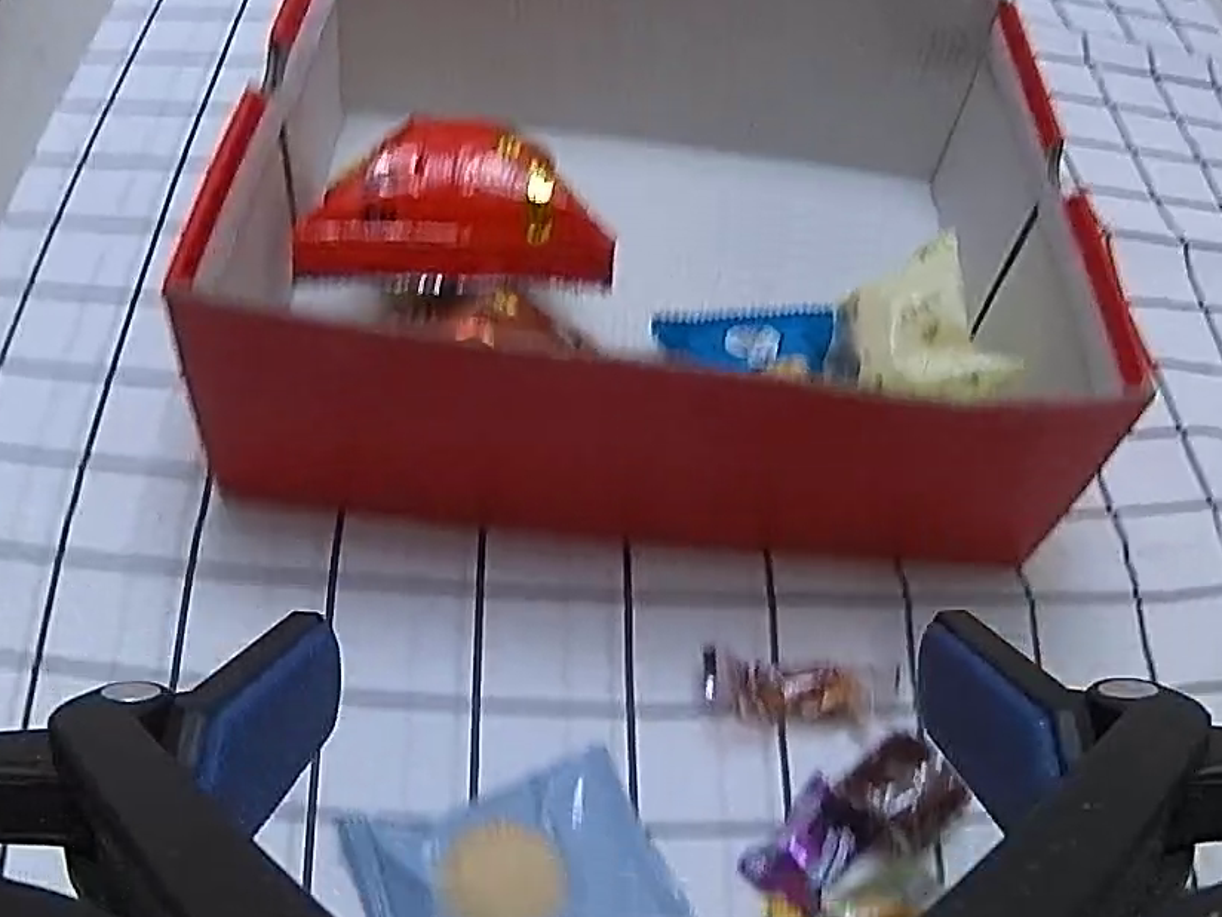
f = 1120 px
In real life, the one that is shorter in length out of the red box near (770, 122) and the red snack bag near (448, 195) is the red snack bag.
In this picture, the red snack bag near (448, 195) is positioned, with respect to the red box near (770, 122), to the left.
